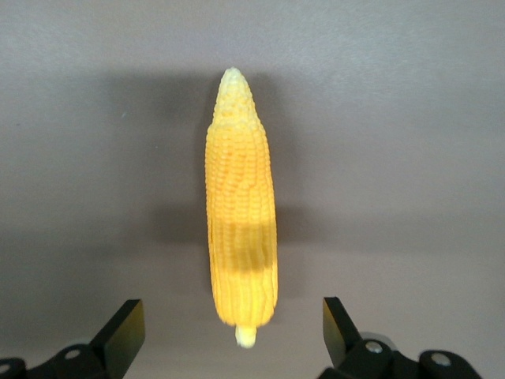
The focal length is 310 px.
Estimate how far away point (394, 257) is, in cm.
25.2
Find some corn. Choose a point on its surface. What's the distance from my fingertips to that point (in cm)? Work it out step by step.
Where the fingertips would meet: pixel (234, 301), depth: about 16.4 cm
Corn: pixel (239, 185), depth: about 18.7 cm
Ahead = object depth - fingertip depth = 18.7 - 16.4 = 2.3 cm
Right of the fingertips: about 0.2 cm
Down from the fingertips: about -6.3 cm
Distance = sqrt(ahead^2 + right^2 + down^2) = sqrt(2.3^2 + 0.2^2 + (-6.3)^2) = 6.7 cm
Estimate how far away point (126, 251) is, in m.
0.261
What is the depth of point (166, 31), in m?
0.201
